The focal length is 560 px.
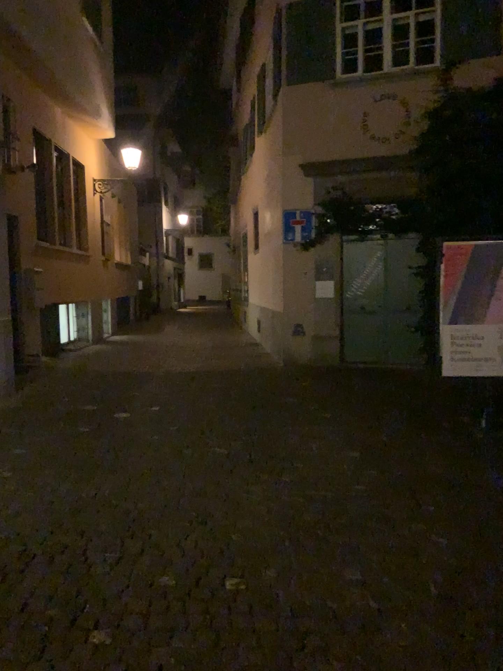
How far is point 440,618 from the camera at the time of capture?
8.69 feet

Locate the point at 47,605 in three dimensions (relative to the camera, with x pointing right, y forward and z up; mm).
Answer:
(-962, 2641, -1312)

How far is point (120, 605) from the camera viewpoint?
8.73 feet

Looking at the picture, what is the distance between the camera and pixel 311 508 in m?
3.83

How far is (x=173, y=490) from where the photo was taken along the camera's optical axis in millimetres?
4070

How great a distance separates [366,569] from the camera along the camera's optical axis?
10.2 feet

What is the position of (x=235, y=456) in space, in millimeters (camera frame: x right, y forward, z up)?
(-127, 4840, -1109)

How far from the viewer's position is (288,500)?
3945 millimetres

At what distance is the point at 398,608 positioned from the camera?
2738mm

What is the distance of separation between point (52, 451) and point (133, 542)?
1866 millimetres

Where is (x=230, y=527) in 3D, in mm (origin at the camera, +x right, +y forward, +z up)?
(-125, 3525, -1255)

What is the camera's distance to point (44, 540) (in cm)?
326

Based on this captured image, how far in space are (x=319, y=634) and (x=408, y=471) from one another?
7.17 ft

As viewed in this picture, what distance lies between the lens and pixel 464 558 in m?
3.23
